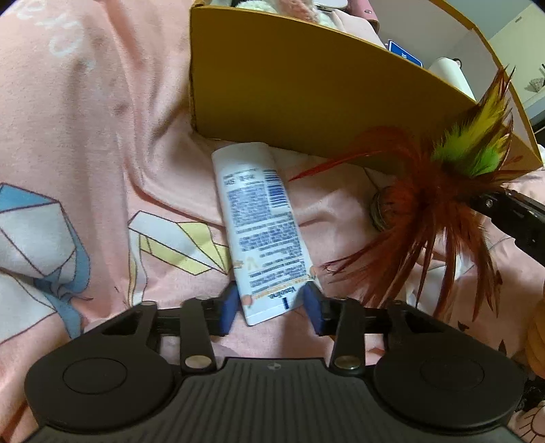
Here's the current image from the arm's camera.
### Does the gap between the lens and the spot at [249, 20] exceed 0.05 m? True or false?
True

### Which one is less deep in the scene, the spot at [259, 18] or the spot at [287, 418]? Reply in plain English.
The spot at [287, 418] is in front.

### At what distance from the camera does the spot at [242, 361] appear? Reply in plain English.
The spot at [242, 361] sits about 0.062 m away.

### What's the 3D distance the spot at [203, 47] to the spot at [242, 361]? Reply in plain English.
0.156 m

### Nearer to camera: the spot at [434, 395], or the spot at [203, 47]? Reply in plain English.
Should be the spot at [434, 395].

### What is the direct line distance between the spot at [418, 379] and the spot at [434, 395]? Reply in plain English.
My estimate is 0.007 m.

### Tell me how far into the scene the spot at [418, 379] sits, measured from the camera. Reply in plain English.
It's 0.047 m away.

